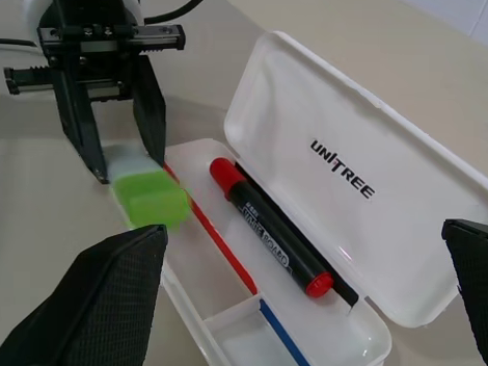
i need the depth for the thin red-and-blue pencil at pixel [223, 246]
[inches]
Roughly 10.0 inches.
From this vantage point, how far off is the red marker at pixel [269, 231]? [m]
0.261 metres or so.
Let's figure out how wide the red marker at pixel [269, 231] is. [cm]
My estimate is 1.8 centimetres.
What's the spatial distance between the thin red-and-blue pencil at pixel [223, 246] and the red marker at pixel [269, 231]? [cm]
About 3.1 centimetres apart.
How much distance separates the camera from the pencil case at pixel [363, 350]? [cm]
The pencil case at pixel [363, 350] sits about 22.6 centimetres away.
